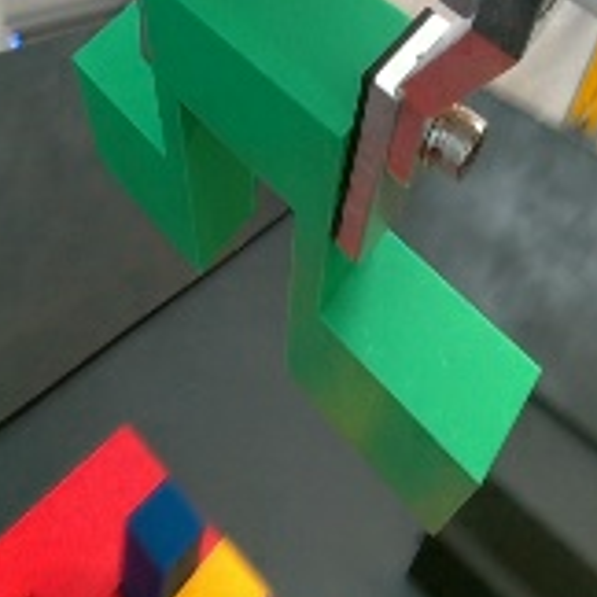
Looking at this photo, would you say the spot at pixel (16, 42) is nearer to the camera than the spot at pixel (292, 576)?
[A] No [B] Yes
[A]
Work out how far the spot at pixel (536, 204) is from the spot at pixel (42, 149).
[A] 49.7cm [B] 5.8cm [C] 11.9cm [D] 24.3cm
[A]
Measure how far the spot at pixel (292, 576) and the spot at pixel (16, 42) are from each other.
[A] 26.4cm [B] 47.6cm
[B]
